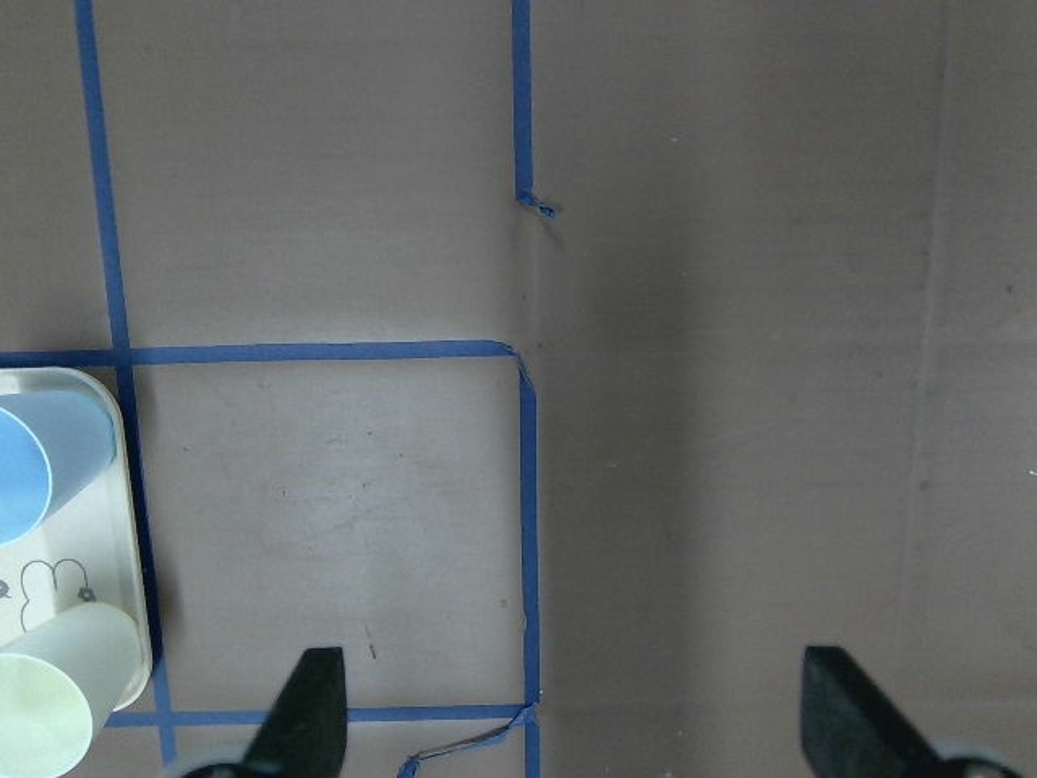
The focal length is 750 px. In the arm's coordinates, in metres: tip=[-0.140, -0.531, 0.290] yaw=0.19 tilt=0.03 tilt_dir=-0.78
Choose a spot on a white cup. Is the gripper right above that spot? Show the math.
White cup: at (67, 673)
Where the gripper would land: (538, 419)
Error right in the image ≈ -0.254 m
Error up in the image ≈ -0.116 m
Image right, in the arm's axes = (cos(yaw), sin(yaw)) = (cos(0.19), sin(0.19)) = (0.982, 0.189)
Image up, in the arm's axes = (-sin(yaw), cos(yaw)) = (-0.189, 0.982)
Move = error right × image right + error up × image up = -0.254 × (0.982, 0.189) + (-0.116) × (-0.189, 0.982) = (-0.228, -0.162) m
New position = tip + move = (-0.140, -0.531) + (-0.228, -0.162) = (-0.368, -0.693) m
Length of the move = √((-0.228)² + (-0.162)²) = 0.280 m
Lined up (within 0.02 m)? 0.280 ≥ 0.02, so no
